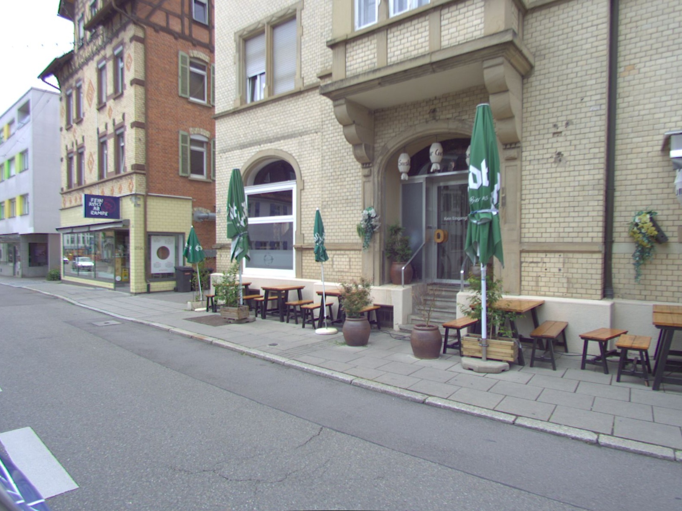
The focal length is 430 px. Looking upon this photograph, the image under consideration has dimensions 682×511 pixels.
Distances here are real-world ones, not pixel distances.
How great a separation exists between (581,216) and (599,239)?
433 millimetres

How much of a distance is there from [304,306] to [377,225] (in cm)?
298

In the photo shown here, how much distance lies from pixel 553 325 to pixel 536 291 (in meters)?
0.59

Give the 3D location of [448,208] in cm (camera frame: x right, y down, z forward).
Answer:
(231, -98, 913)

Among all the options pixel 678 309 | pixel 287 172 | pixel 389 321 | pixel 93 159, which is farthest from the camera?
pixel 93 159

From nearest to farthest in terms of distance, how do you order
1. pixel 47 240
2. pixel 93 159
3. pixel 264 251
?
1. pixel 264 251
2. pixel 93 159
3. pixel 47 240

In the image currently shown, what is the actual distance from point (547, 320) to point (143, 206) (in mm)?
15332

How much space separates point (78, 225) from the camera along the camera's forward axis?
21413 mm

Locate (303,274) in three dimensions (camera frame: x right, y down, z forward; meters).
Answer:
(-0.94, 0.46, 10.56)

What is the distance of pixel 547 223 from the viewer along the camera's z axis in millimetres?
6766

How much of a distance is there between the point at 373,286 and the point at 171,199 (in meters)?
13.2

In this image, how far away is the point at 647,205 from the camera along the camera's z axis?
6.33 meters

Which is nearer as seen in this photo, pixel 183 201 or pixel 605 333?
pixel 605 333

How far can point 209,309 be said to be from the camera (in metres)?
11.4

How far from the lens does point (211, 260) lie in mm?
12639

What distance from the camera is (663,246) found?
6.13 m

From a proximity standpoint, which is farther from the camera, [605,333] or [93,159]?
[93,159]

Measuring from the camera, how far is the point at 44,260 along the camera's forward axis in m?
32.2

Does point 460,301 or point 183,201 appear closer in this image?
point 460,301

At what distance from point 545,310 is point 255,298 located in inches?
267

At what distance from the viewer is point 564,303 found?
6547mm

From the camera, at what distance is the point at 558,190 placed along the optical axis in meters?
6.68

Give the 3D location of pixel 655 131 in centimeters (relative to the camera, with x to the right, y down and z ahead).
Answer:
(460, -177, 626)
